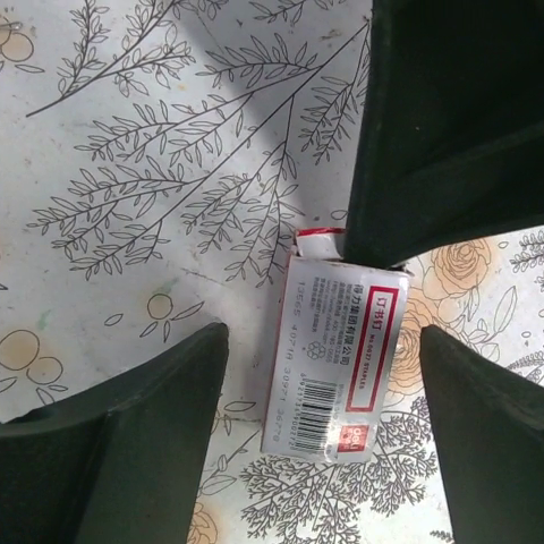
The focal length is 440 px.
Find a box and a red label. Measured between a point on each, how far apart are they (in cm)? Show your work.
Box: at (343, 308), depth ~ 13.4 cm
Red label: at (354, 435), depth ~ 14.1 cm
Offset in the image plane ~ 4.1 cm
Depth offset = 14.1 - 13.4 = 0.7 cm
Straight-line distance = sqrt(offset in the image plane**2 + depth offset**2) = sqrt(4.1**2 + 0.7**2) = 4.2 cm
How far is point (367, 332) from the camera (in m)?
0.135
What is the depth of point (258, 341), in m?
0.155
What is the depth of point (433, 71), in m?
0.090
